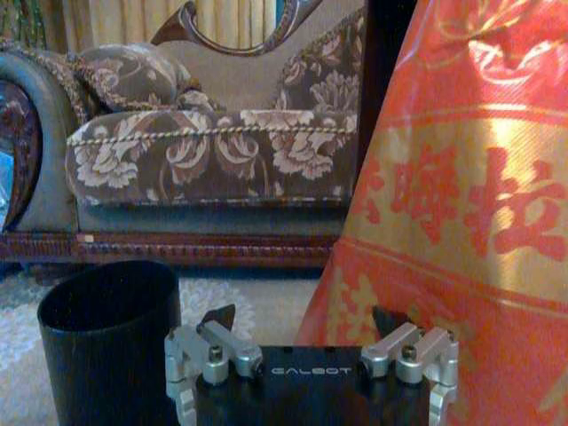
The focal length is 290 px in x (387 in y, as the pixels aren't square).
The direct distance between point <285, 287> and the bin near <106, 341> works out to 663 mm.
As the crow flies, point <286, 67> to point <61, 145> is 1000 mm.
The bin near <106, 341> has a depth from the camera of 439 mm.
The straight-line distance between point <7, 385> and point <3, 292> is 456 mm.
Along the camera's viewing axis, point <286, 67> is 1483 mm out.
The camera's distance to point <352, 91> comes out to 1429 mm.
Of the two, point <3, 292> and point <7, 385>, the one nearest the camera is point <7, 385>.
The distance from point <352, 91> to point <285, 201> is 761 mm.
